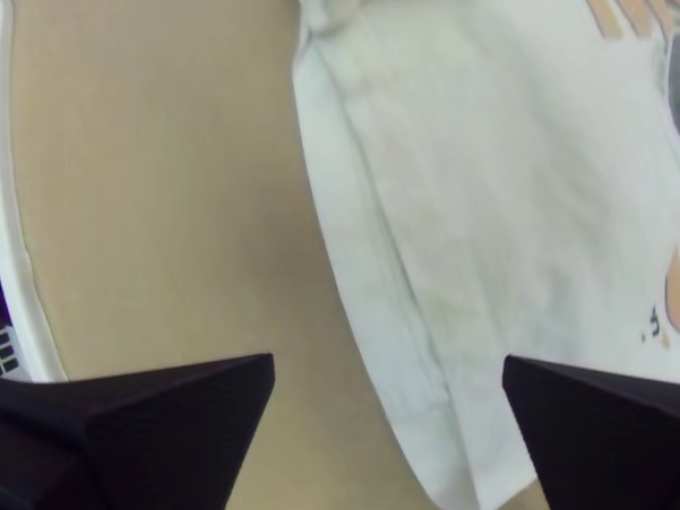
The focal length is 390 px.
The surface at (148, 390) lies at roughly 2.3 inches from the camera.
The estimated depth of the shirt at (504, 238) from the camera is 6.8 inches.
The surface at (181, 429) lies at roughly 2.5 inches from the camera.
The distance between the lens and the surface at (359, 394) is 7.3 inches.
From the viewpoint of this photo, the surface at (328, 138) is 6.8 inches away.
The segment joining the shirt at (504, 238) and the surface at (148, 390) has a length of 6.4 inches.
